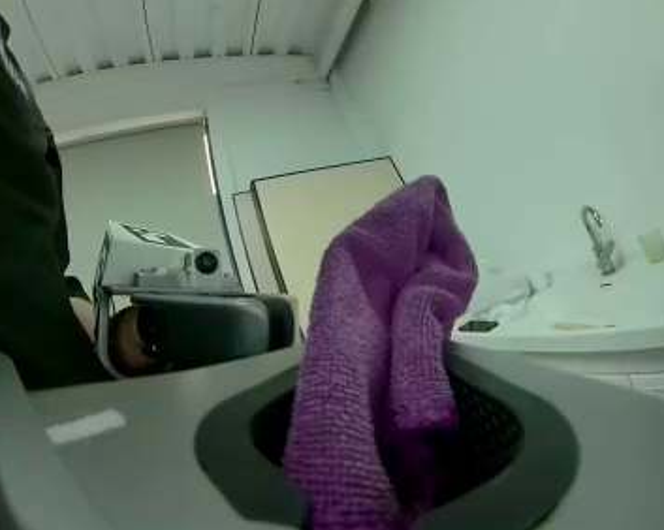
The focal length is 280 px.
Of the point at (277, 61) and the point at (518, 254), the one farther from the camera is the point at (277, 61).
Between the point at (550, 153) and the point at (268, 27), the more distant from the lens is the point at (268, 27).
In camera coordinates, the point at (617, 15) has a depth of 15.2 inches.
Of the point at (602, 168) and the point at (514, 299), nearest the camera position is the point at (602, 168).
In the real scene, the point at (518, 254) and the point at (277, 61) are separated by 94.2 inches, point to point.
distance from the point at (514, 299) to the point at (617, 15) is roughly 44.9 inches
